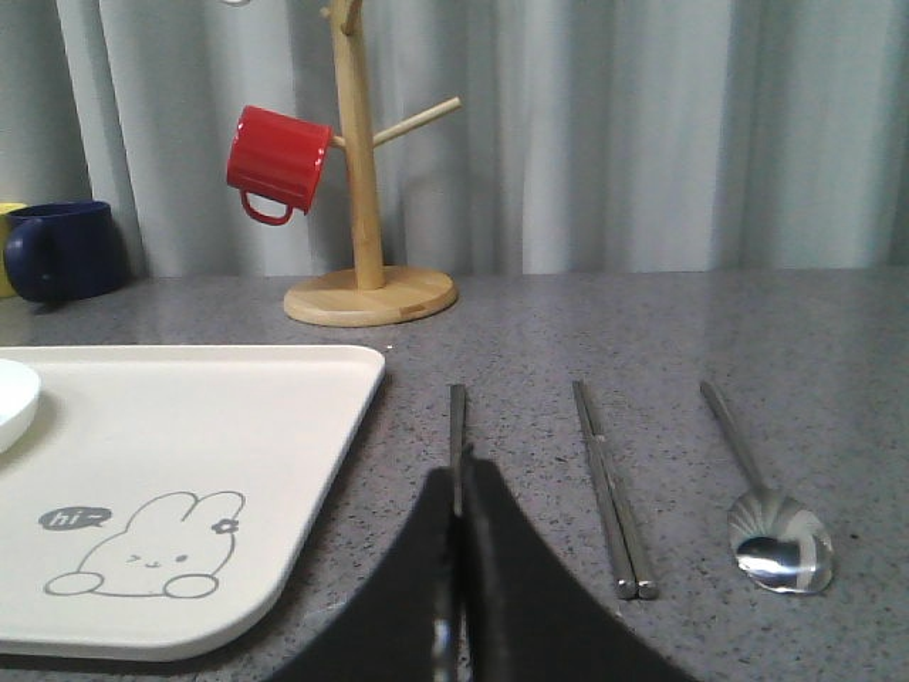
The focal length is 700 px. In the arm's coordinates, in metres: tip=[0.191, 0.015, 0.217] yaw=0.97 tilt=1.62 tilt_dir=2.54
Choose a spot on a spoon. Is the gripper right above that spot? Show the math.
Spoon: at (781, 543)
Where the gripper would land: below the image
Gap right in the image ≈ 0.116 m
Gap up in the image ≈ 0.135 m
Image right, in the arm's axes = (cos(yaw), sin(yaw)) = (cos(0.97), sin(0.97)) = (0.565, 0.825)
Image up, in the arm's axes = (-sin(yaw), cos(yaw)) = (-0.825, 0.565)
Move = gap right · image right + gap up · image up = 0.116 · (0.565, 0.825) + 0.135 · (-0.825, 0.565) = (-0.046, 0.172) m
Goal = tip + move = (0.191, 0.015) + (-0.046, 0.172) = (0.145, 0.187) m
Length of the move = √((-0.046)² + 0.172²) = 0.178 m
Lined up (within 0.02 m)? 0.178 ≥ 0.02, so no
